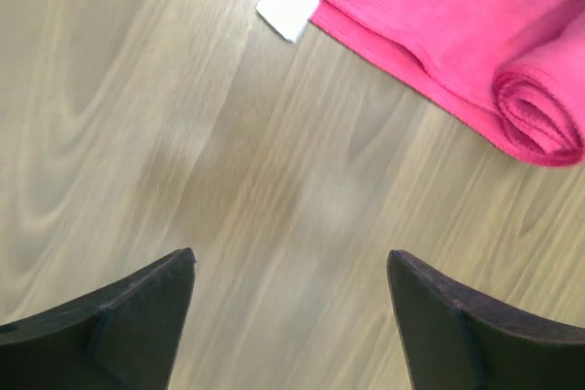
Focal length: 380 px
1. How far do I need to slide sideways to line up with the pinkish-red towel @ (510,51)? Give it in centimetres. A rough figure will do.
Right by 13 centimetres
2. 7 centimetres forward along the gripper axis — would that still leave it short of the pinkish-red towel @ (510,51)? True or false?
True
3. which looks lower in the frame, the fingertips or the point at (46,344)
The point at (46,344)
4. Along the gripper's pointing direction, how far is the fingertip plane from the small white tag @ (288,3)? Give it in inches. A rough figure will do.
5 inches
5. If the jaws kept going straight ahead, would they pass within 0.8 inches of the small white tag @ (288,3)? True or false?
False
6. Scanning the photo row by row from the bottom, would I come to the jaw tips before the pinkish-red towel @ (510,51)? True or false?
True
